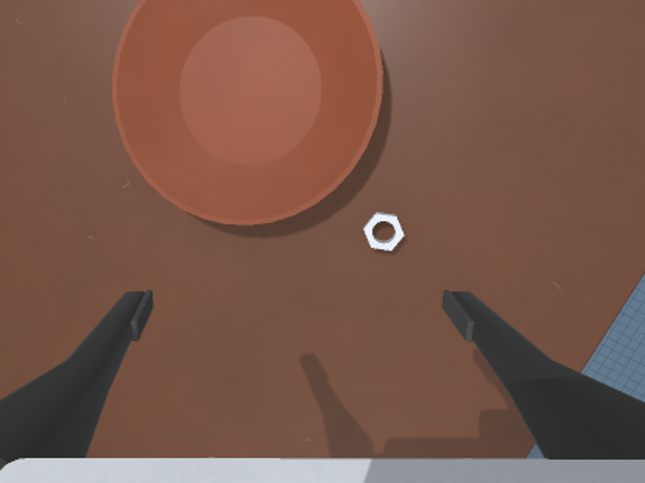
shift to point the jaws at the plate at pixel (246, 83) ... 1 inch to the left, then 2 inches up
L/R of the nut w.r.t. gripper ... right
claw tip to pixel (284, 108) distance ... 6 inches
